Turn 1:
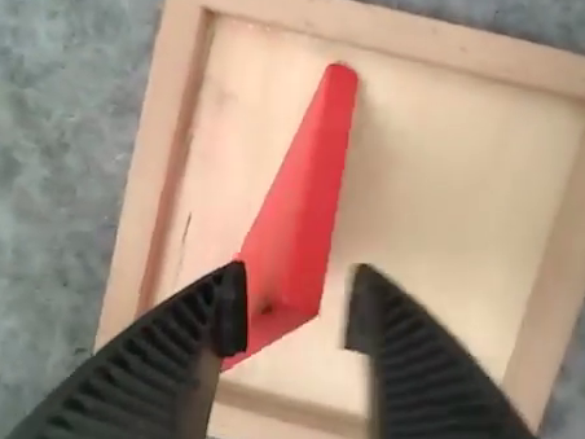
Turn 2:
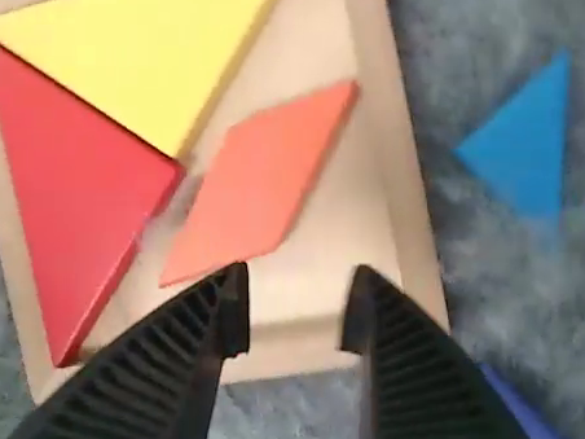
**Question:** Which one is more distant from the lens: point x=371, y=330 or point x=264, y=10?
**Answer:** Point x=264, y=10.

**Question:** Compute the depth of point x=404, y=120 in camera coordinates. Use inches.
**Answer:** 5.9 inches.

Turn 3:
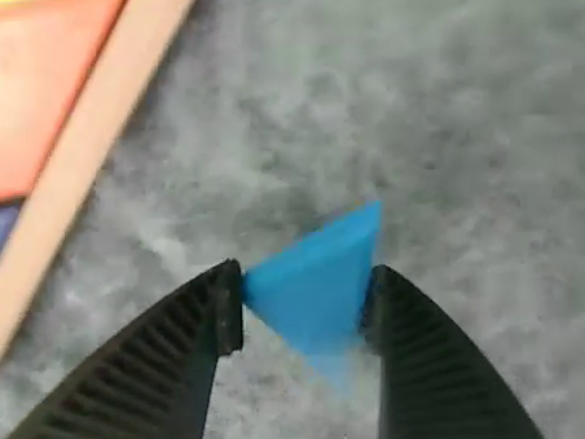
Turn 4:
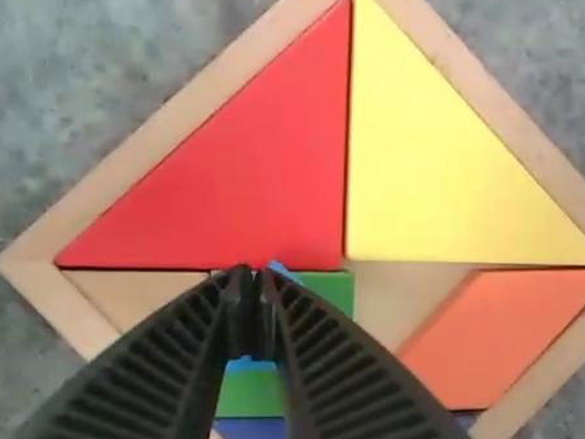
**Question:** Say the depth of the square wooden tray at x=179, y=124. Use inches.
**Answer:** 5.7 inches.

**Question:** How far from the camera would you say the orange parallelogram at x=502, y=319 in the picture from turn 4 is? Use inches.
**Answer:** 6.2 inches.

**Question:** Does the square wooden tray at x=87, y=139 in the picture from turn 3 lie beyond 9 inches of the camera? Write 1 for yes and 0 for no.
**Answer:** 0

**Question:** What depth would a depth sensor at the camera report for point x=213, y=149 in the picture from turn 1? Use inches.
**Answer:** 6.3 inches.

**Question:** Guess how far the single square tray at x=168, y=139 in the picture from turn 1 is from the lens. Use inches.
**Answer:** 6.0 inches.

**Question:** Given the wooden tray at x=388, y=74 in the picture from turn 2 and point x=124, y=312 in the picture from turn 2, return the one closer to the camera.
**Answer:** The wooden tray at x=388, y=74 in the picture from turn 2.

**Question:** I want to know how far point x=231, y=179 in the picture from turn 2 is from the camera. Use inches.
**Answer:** 6.3 inches.

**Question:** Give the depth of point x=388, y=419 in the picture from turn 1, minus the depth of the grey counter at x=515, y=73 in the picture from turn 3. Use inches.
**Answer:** -1.5 inches.

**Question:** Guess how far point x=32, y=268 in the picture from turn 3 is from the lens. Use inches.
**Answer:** 5.4 inches.

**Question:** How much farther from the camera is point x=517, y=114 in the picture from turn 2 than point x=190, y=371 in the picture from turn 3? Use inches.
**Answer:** 1.7 inches.

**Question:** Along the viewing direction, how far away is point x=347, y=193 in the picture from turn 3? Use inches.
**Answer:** 5.4 inches.

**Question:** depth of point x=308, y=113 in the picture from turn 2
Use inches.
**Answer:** 6.1 inches.

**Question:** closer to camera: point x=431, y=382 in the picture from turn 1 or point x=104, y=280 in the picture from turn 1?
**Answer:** Point x=431, y=382 in the picture from turn 1.

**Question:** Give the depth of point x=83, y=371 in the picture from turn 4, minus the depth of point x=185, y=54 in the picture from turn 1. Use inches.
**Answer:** -2.2 inches.

